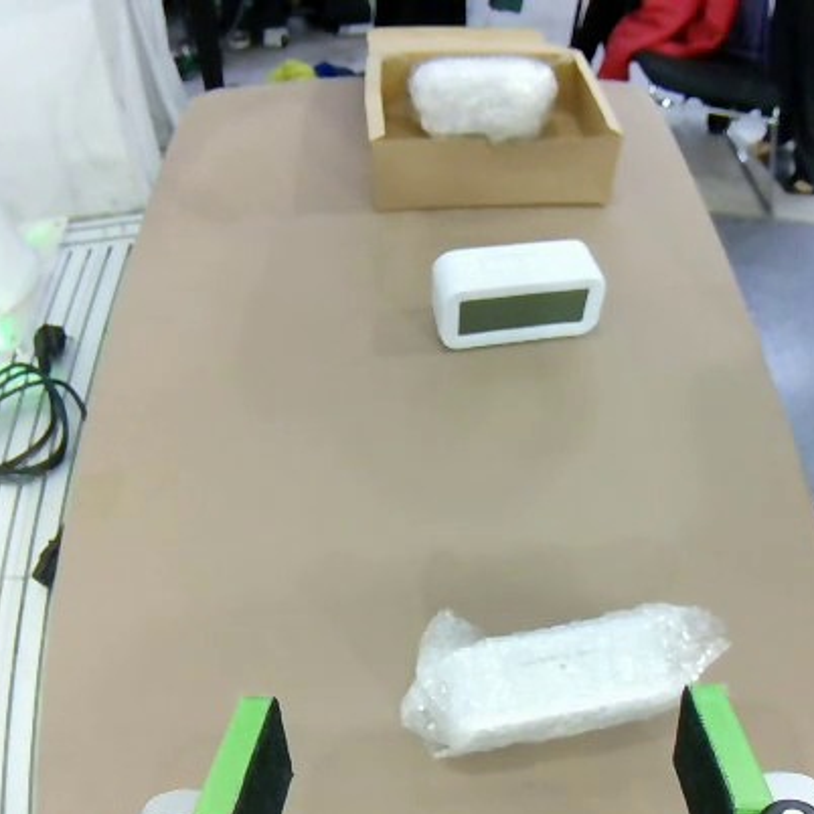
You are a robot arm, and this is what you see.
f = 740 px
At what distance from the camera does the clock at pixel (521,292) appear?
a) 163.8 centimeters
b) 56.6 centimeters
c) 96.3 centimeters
b
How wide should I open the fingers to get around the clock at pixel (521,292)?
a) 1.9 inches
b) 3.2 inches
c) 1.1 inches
b
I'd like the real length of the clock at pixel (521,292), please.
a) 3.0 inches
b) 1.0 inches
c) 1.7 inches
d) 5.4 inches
d
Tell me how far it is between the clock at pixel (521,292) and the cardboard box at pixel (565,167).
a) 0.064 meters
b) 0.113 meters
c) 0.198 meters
c
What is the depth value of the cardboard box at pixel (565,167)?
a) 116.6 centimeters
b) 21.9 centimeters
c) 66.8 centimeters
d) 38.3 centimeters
c
